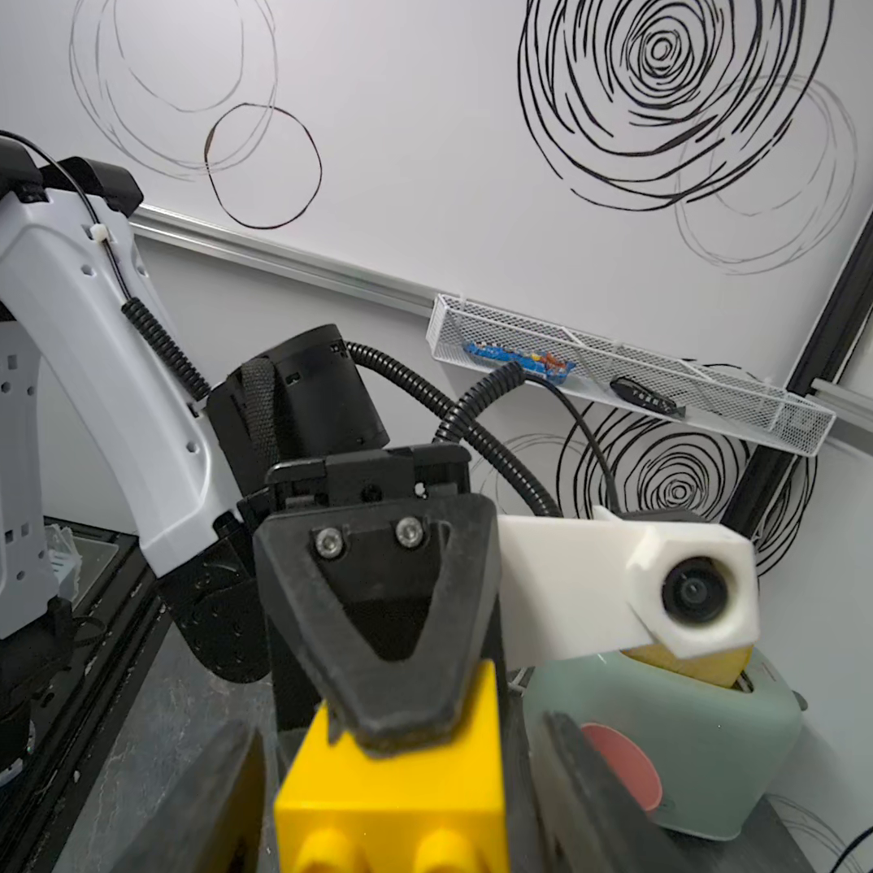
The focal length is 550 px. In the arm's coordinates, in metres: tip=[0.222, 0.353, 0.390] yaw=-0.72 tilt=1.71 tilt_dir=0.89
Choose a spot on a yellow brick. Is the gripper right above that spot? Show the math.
Yellow brick: pixel (391, 796)
Spot straight below the gripper: (400, 741)
Offset right in the picture ≈ -0.005 m
Offset up in the picture ≈ -0.019 m
Picture right, in the arm's axes = (cos(yaw), sin(yaw)) = (cos(-0.72), sin(-0.72)) = (0.752, -0.659)
Picture up, in the arm's axes = (-sin(yaw), cos(yaw)) = (0.659, 0.752)
Move = offset right × picture right + offset up × picture up = -0.005 × (0.752, -0.659) + (-0.019) × (0.659, 0.752) = (-0.016, -0.011) m
Goal = tip + move = (0.222, 0.353) + (-0.016, -0.011) = (0.206, 0.342) m
Distance to move = √((-0.016)² + (-0.011)²) = 0.019 m
Lined up (within 0.02 m)? 0.019 < 0.02, so yes
